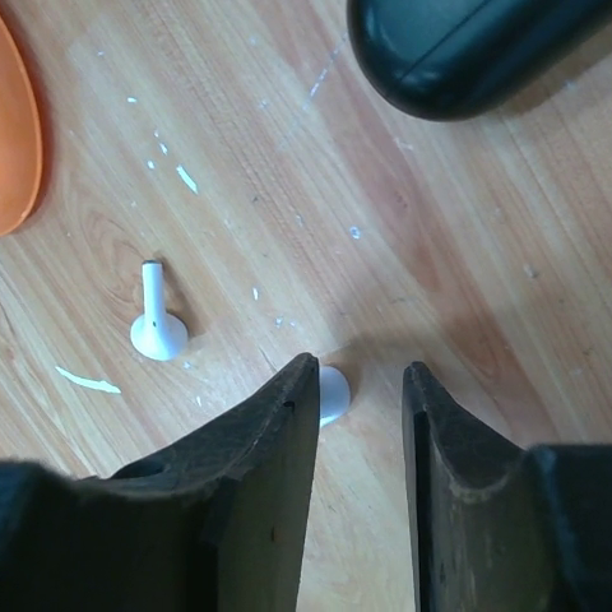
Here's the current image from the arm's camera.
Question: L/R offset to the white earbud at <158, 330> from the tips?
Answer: About 6.3 centimetres left, I think.

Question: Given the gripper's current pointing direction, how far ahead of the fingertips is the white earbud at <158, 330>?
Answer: 2.0 centimetres from the fingertips.

